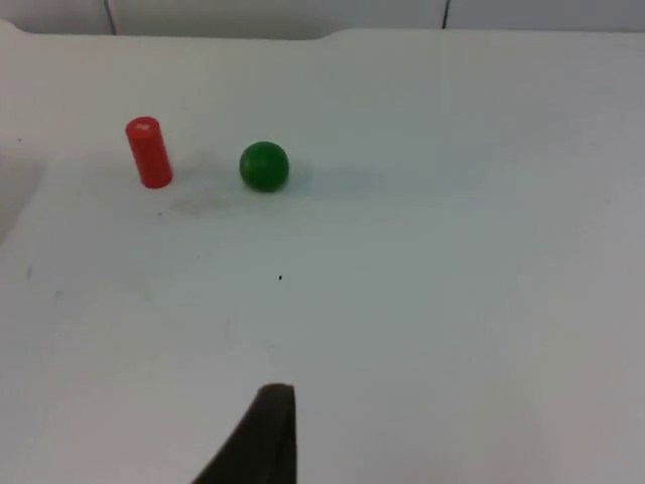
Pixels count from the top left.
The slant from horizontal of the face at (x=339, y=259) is 0°.
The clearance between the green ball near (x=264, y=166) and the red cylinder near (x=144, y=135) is 2.6 inches.
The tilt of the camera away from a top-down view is 42°.
